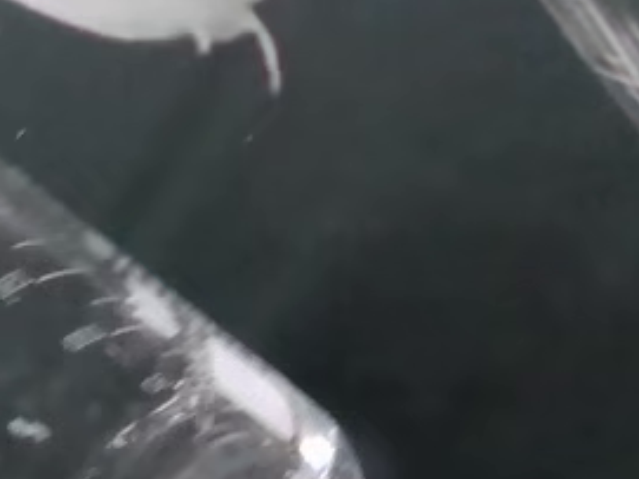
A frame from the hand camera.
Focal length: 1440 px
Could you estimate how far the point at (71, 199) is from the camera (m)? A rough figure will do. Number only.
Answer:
0.37
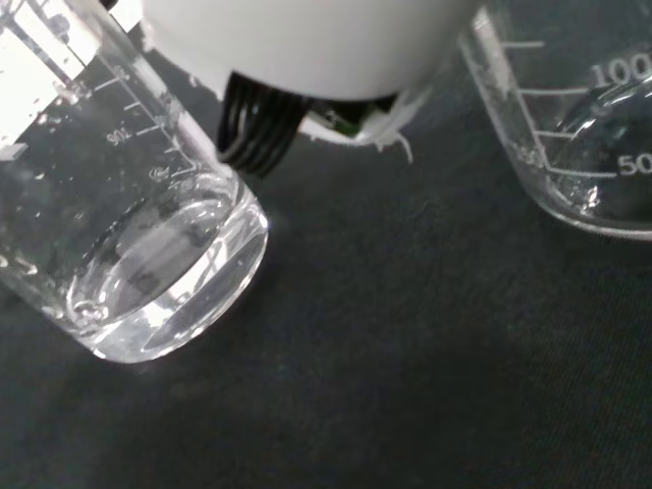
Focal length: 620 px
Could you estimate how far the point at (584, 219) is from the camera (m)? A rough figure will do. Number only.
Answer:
0.12
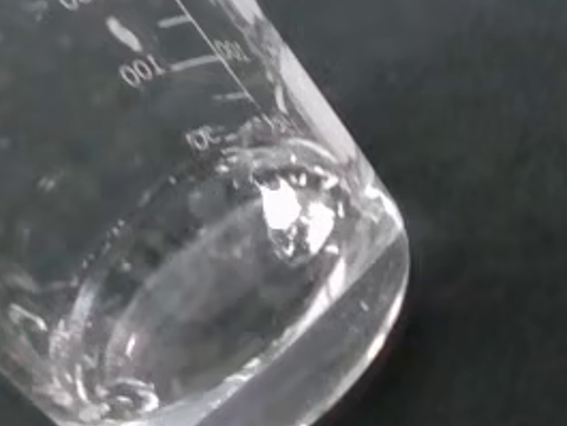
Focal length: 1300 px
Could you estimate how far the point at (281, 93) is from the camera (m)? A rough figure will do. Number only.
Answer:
0.20
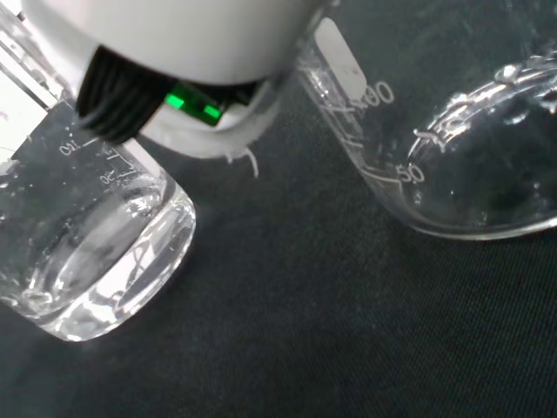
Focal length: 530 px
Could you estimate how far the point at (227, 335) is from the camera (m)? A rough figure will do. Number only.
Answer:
0.13
